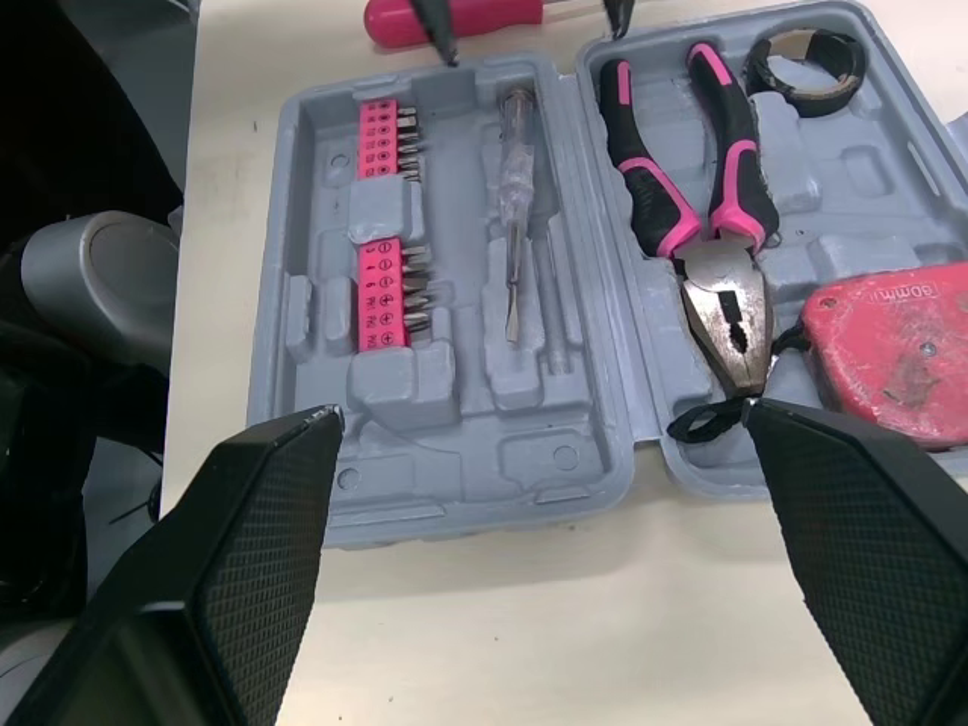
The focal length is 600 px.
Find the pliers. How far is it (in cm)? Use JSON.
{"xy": [723, 286], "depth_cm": 19.4}
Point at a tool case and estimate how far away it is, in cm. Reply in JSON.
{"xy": [475, 431], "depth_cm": 19.2}
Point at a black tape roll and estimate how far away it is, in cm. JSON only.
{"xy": [838, 53], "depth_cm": 23.8}
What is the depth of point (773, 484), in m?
0.093
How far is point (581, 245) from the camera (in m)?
0.206
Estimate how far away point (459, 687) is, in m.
0.169
